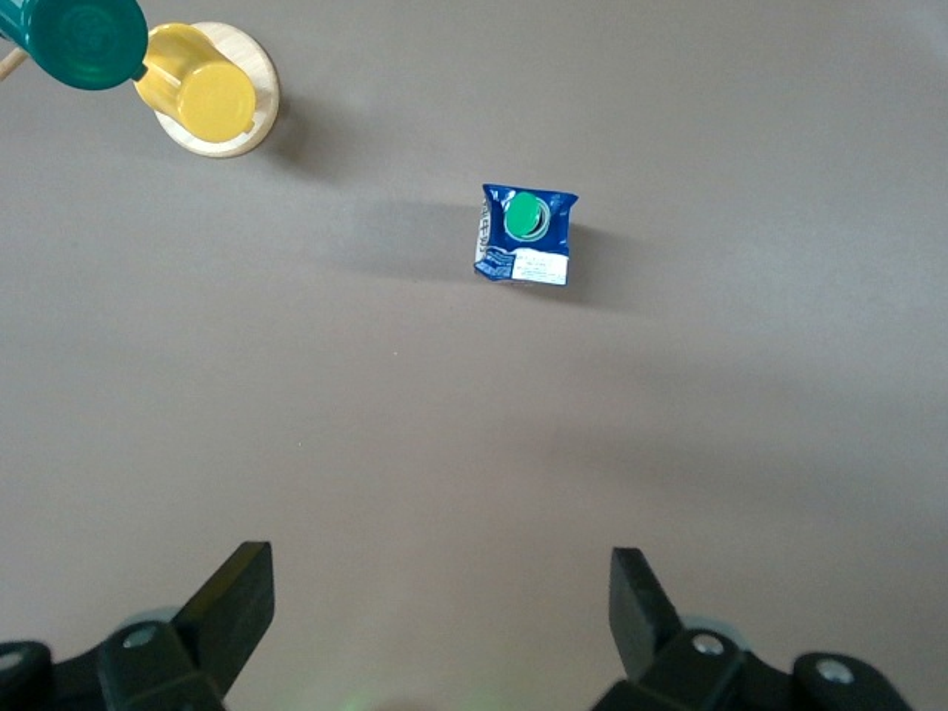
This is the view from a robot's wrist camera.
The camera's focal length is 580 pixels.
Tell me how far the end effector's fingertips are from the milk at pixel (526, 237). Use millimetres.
299 millimetres.

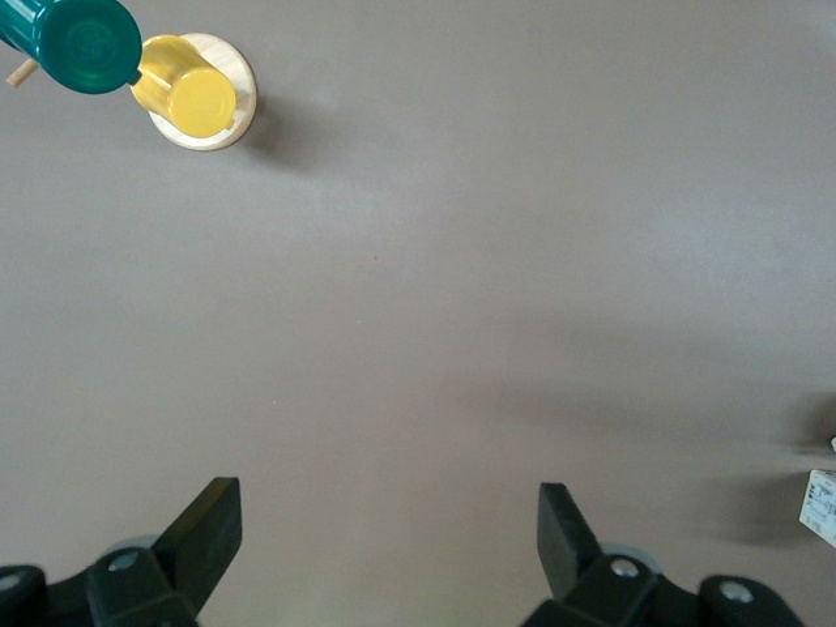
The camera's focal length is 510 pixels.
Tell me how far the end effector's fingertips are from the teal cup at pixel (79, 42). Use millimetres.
364 millimetres.

